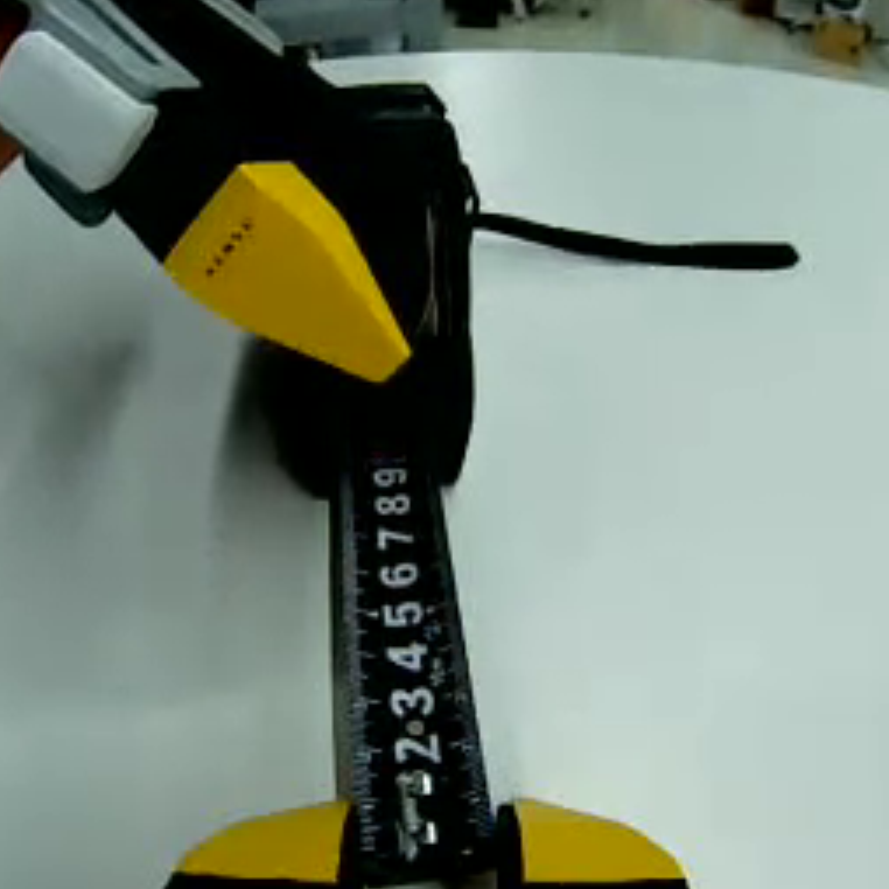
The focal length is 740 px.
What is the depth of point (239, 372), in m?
0.230
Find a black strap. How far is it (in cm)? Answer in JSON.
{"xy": [722, 257], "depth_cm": 27.1}
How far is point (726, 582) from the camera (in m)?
0.167
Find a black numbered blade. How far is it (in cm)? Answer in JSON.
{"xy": [411, 764], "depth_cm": 11.6}
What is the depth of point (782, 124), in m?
0.418
